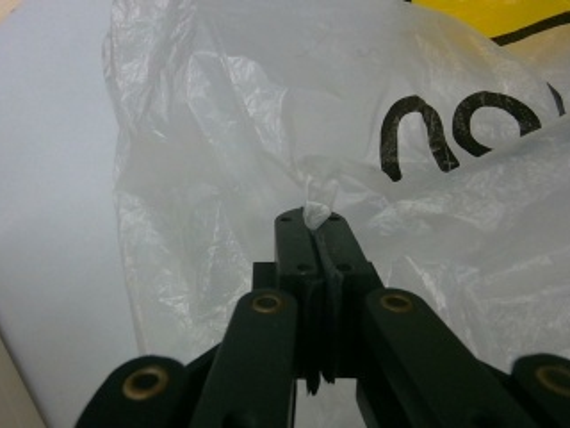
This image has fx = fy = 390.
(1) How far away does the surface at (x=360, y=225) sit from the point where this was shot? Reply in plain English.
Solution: Relative to the camera, the surface at (x=360, y=225) sits at a depth of 149mm.
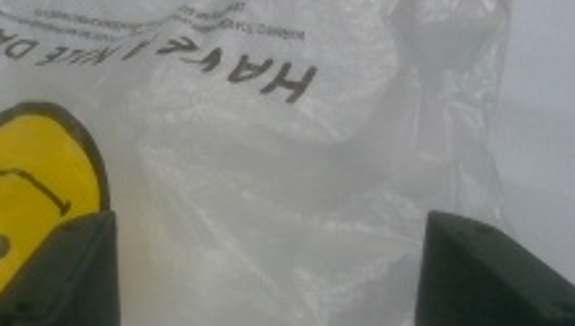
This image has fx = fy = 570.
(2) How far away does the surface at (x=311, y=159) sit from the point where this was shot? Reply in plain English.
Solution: Relative to the camera, the surface at (x=311, y=159) sits at a depth of 236mm.
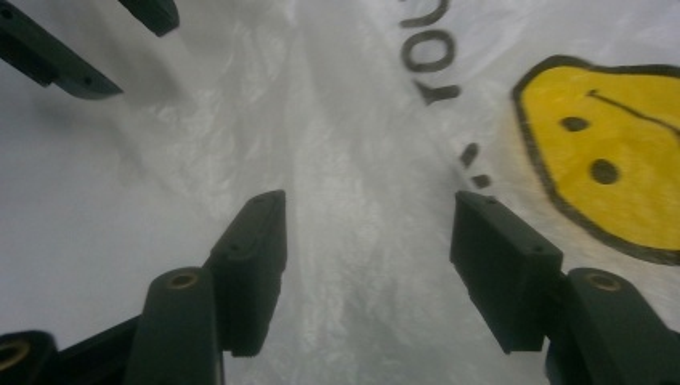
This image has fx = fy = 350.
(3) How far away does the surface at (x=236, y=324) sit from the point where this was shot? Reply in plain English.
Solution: Relative to the camera, the surface at (x=236, y=324) sits at a depth of 71mm.
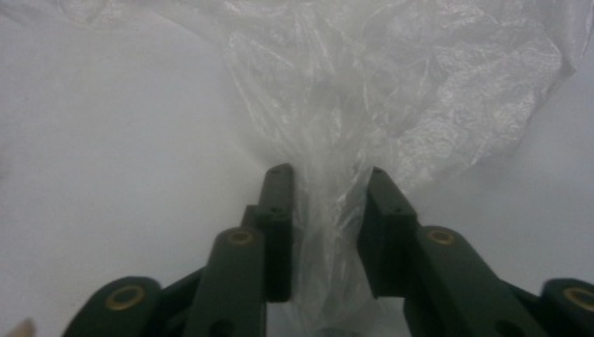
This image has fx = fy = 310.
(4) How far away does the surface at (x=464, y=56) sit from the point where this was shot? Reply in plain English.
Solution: Relative to the camera, the surface at (x=464, y=56) sits at a depth of 120mm.
